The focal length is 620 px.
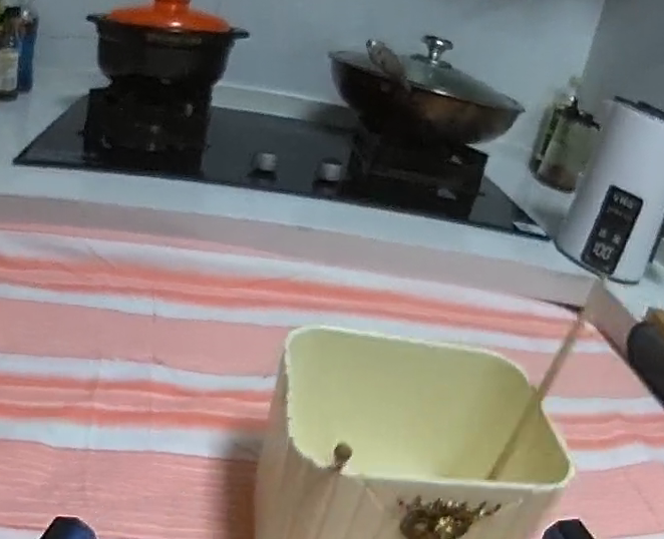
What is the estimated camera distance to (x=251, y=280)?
2.177 feet

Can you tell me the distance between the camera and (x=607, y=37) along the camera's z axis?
118.2cm

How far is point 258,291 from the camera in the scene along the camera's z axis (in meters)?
0.650

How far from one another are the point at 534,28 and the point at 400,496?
1.198m

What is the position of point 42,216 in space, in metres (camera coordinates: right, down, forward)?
(-0.326, -0.068, 0.651)

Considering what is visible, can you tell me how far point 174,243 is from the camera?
26.10 inches

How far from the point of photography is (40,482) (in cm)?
36.5

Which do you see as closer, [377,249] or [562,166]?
[377,249]

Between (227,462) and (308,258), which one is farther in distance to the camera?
(308,258)

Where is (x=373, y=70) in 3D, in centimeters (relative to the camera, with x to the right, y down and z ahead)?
(6.1, -29.1, 86.9)

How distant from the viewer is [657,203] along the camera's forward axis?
76.6 cm

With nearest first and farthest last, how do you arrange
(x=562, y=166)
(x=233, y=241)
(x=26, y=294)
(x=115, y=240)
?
1. (x=26, y=294)
2. (x=115, y=240)
3. (x=233, y=241)
4. (x=562, y=166)

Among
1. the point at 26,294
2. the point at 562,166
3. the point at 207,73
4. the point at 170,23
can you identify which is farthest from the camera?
the point at 562,166

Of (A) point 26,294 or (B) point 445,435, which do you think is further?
(A) point 26,294

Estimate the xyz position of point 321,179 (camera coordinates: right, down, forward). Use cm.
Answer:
(-1.4, -12.7, 86.6)

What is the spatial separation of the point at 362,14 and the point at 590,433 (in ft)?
3.046

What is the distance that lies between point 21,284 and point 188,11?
0.506m

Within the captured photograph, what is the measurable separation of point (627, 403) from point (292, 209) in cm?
45.1

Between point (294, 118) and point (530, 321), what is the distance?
0.639 m

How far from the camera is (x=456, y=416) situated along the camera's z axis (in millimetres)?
426

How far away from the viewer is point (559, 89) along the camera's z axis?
1.284 meters

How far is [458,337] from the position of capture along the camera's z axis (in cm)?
67.1

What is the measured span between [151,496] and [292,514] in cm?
13.2
